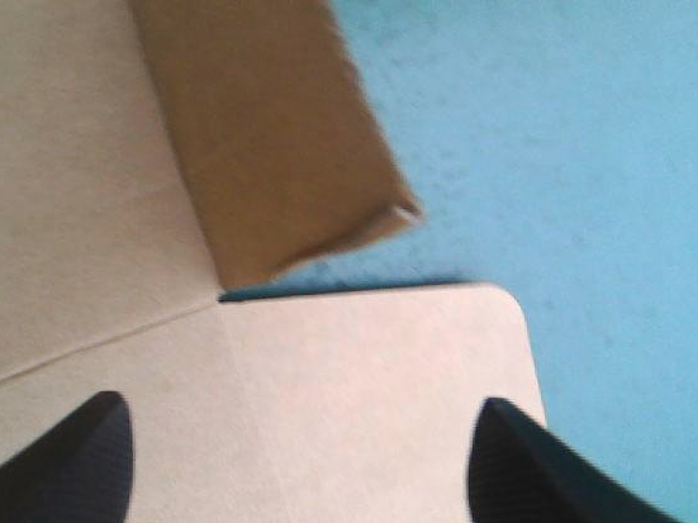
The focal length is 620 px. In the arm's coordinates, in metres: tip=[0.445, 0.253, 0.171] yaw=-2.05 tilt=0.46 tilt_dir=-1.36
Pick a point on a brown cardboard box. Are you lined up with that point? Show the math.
Brown cardboard box: at (302, 424)
Going straight down, the gripper lands at: (213, 359)
Offset right in the image ~ 0.030 m
Offset up in the image ~ -0.024 m
Image right, in the arm's axes = (cos(yaw), sin(yaw)) = (cos(-2.05), sin(-2.05)) = (-0.461, -0.887)
Image up, in the arm's axes = (-sin(yaw), cos(yaw)) = (0.887, -0.461)
Move = offset right * image right + offset up * image up = 0.030 * (-0.461, -0.887) + (-0.024) * (0.887, -0.461) = (-0.035, -0.016) m
Goal = tip + move = (0.445, 0.253) + (-0.035, -0.016) = (0.410, 0.237) m
Distance to move = sqrt((-0.035)**2 + (-0.016)**2) = 0.038 m
Lined up (within 0.02 m)? 0.038 >= 0.02, so no
